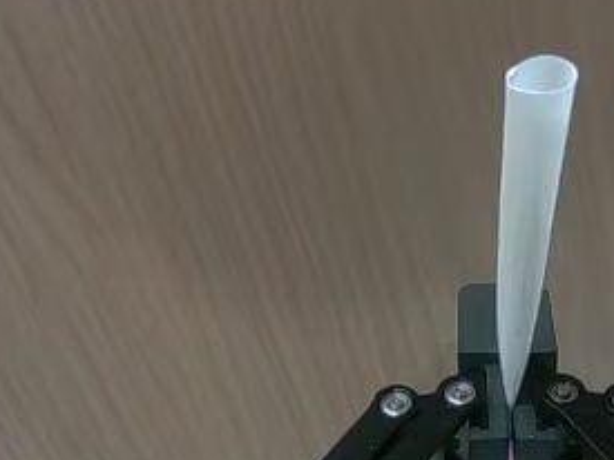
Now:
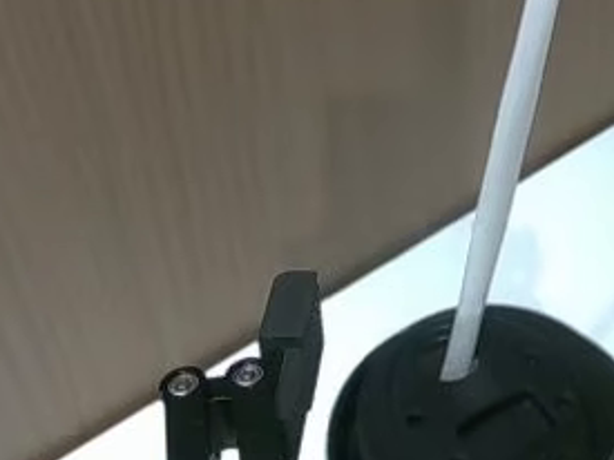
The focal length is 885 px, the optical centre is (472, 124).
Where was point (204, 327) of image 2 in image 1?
out of view
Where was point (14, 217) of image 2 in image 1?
out of view
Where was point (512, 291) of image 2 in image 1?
out of view
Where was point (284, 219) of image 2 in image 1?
out of view
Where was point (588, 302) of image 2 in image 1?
out of view
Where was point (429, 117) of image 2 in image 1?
hidden
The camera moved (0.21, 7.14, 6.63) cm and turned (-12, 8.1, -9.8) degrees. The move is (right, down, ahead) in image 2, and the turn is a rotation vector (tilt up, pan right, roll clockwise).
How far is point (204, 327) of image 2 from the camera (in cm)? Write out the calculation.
In image 1: out of view, so can't triangulate
Depth by eye: about 37.9 cm
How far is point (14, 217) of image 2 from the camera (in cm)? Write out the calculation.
In image 1: out of view, so can't triangulate
Depth by eye: about 29.4 cm
